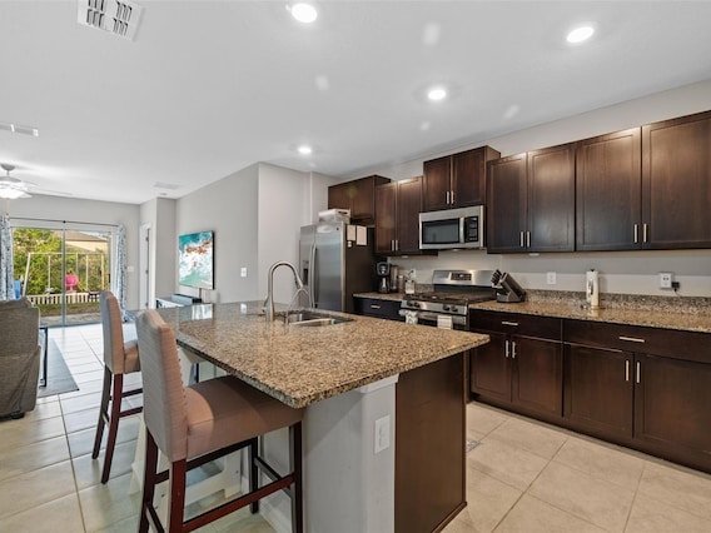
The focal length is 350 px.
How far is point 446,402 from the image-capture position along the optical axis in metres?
1.62

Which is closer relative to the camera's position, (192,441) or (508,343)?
(192,441)

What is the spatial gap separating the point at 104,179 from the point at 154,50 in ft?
13.8

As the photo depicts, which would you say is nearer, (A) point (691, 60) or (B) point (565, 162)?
(A) point (691, 60)

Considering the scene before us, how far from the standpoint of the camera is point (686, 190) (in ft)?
7.26

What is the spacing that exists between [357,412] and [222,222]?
15.2 feet

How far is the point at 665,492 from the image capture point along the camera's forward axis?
186cm

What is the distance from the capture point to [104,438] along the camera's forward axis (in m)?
2.64

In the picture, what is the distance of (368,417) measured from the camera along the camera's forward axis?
1.23 meters

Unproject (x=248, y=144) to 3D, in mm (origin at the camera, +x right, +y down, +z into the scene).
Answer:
(-1143, -1314, 3786)

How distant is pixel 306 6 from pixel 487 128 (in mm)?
2143

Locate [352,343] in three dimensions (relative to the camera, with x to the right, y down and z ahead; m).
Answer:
(-0.01, 0.35, 1.57)

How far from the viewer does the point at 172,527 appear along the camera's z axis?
1182mm

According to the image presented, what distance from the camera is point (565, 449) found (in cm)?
233

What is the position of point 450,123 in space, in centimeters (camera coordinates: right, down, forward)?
(88, -133, 317)

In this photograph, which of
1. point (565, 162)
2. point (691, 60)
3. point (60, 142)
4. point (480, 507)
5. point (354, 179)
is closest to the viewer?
point (480, 507)

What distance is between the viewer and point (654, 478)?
199cm

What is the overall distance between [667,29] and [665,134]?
2.37 feet

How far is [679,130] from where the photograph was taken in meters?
2.24

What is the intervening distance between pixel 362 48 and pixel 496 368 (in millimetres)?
2617

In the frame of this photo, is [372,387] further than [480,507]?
No

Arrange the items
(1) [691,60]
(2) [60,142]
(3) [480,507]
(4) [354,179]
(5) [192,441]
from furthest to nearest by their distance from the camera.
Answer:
(4) [354,179]
(2) [60,142]
(1) [691,60]
(3) [480,507]
(5) [192,441]

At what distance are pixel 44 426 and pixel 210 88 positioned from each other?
9.59ft
